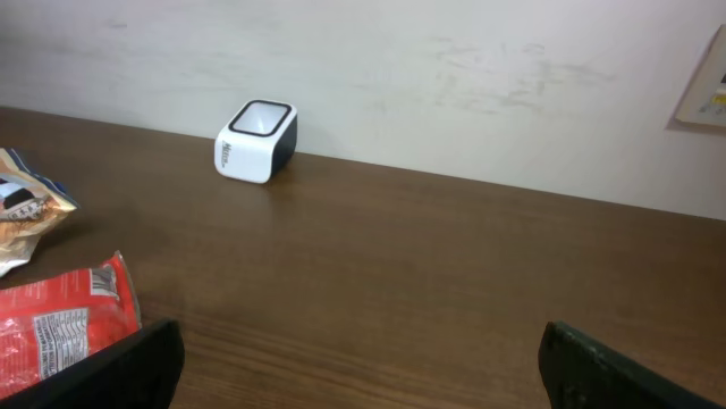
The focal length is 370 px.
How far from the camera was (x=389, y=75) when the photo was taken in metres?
0.562

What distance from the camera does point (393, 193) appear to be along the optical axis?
548mm

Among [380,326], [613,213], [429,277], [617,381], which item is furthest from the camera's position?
[613,213]

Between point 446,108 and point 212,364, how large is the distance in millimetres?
466

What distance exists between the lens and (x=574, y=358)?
80 millimetres

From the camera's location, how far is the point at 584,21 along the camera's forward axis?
1.580 feet

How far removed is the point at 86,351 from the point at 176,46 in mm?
520

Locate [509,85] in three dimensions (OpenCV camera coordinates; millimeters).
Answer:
(220, -171, 536)

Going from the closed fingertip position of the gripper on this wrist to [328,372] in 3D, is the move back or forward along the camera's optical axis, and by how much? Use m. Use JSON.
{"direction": "forward", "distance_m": 0.183}

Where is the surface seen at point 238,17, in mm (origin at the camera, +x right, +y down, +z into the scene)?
(-186, -285, 563)

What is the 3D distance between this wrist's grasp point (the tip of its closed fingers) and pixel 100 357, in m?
0.056

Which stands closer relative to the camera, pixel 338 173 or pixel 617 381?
pixel 617 381

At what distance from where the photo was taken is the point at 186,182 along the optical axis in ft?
1.697

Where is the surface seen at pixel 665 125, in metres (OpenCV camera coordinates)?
(0.438, -0.111, 0.522)

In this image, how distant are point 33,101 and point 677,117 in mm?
1101

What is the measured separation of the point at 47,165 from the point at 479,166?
25.58 inches

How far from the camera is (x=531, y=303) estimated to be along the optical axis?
36.5 centimetres

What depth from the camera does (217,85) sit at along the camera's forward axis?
24.44 inches

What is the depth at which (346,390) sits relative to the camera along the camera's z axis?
26.6 centimetres

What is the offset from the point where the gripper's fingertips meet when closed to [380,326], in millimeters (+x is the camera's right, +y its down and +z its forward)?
(18, 73, 227)

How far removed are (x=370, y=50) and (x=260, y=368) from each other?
456 millimetres

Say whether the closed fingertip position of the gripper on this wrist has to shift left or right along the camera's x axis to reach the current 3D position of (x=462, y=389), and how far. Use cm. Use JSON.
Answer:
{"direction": "right", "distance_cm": 7.7}

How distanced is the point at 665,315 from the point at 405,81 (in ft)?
1.406

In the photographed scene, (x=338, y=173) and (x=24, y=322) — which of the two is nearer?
(x=24, y=322)

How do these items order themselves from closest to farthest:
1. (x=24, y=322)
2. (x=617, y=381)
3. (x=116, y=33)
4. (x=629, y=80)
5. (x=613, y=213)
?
(x=617, y=381) → (x=24, y=322) → (x=629, y=80) → (x=613, y=213) → (x=116, y=33)

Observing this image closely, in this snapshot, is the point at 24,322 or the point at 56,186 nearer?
the point at 24,322

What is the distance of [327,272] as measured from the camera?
1.241 ft
